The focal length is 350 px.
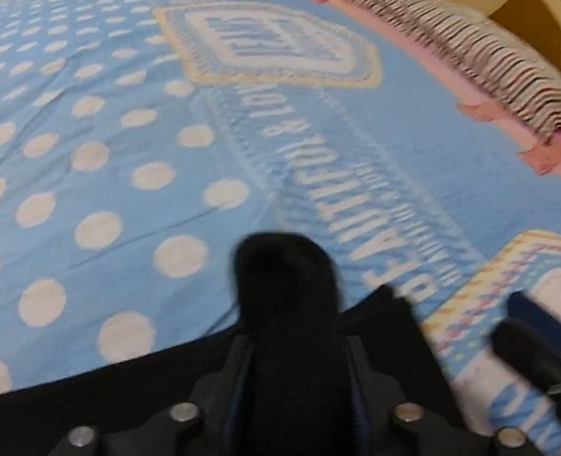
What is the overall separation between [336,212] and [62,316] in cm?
19.3

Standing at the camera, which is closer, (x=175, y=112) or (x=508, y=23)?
(x=175, y=112)

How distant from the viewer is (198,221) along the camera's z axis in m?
0.220

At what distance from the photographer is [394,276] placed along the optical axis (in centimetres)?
21.8

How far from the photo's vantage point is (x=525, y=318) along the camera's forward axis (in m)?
0.149

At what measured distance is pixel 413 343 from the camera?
0.482 feet

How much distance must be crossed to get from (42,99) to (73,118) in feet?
0.203

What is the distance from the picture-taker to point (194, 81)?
0.326 meters

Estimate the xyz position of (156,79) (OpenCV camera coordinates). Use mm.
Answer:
(-127, -153, 315)

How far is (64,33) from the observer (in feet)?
1.195

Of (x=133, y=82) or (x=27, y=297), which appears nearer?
(x=27, y=297)

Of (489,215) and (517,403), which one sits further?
(489,215)

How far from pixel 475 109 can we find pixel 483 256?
32.8 cm

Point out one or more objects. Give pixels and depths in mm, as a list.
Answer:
- blue dotted bedcover (82,156): 234 mm
- striped pillow (495,55): 536 mm

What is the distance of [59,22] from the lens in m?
0.393

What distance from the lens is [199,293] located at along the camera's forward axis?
18.9cm

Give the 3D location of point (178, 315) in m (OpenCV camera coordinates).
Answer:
(-0.056, 0.047, 0.178)

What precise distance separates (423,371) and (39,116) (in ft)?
1.166
